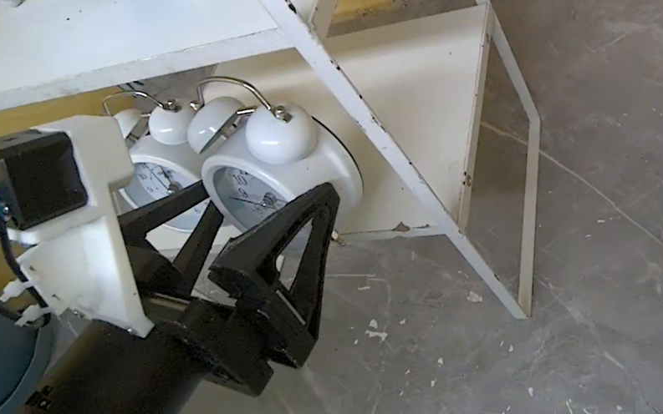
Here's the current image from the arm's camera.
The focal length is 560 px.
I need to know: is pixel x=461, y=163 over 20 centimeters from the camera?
yes
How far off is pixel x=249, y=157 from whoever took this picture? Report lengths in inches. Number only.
12.7
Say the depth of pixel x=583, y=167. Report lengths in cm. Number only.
50.8
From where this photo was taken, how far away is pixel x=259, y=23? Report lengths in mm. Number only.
264
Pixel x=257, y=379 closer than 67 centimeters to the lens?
yes
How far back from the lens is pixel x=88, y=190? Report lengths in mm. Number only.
263
